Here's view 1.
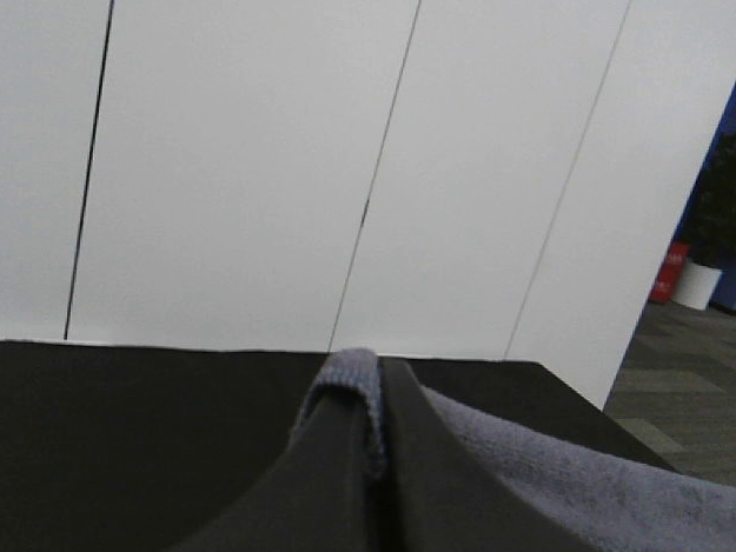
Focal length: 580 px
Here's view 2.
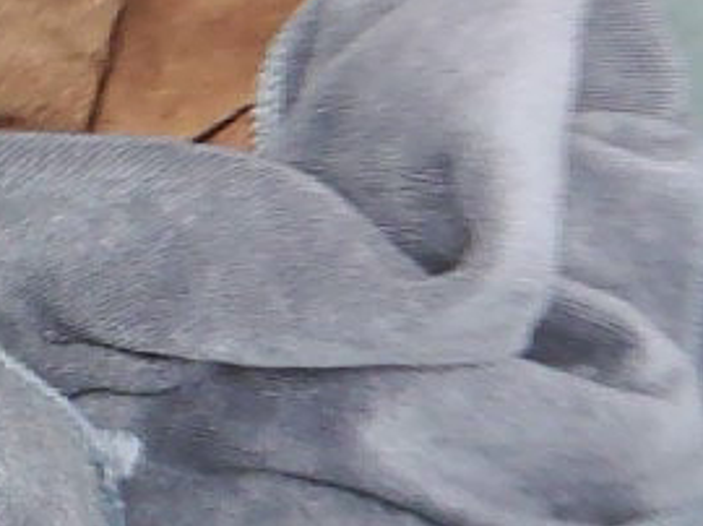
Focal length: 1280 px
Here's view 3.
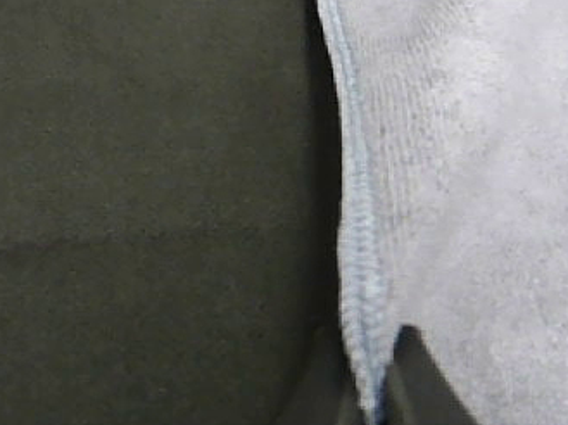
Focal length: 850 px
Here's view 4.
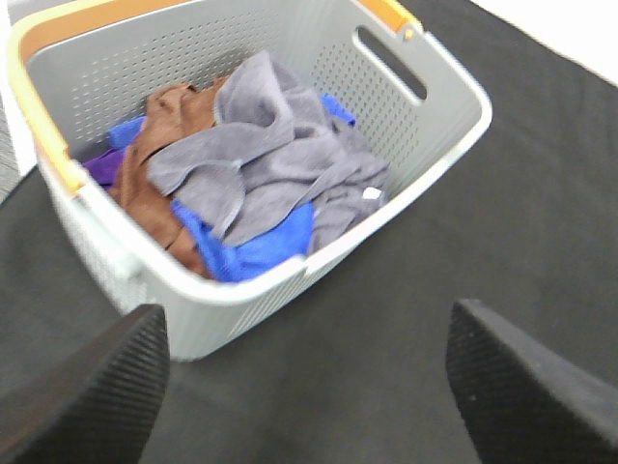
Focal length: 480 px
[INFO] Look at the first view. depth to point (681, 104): 42.8 inches.
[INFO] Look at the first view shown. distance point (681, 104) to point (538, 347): 21.0 inches.
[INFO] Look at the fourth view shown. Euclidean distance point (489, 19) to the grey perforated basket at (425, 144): 23.0 inches.
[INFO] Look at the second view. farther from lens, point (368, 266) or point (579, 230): Point (579, 230).
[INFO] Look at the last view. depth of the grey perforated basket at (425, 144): 21.4 inches.
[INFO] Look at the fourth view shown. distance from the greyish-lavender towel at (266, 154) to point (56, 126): 7.4 inches.
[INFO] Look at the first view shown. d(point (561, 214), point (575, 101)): 8.0 inches.
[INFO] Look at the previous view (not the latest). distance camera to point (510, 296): 7.8 inches.
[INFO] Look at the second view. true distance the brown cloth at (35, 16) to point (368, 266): 3.8 inches.
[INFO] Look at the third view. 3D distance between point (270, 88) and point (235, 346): 3.2 inches.
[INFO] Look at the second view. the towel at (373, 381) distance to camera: 10.6 inches.
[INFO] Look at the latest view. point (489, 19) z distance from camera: 38.5 inches.
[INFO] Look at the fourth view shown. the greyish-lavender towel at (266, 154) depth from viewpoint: 18.5 inches.
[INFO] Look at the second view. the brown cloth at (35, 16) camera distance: 11.4 inches.
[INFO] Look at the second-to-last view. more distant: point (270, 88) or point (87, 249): Point (270, 88).
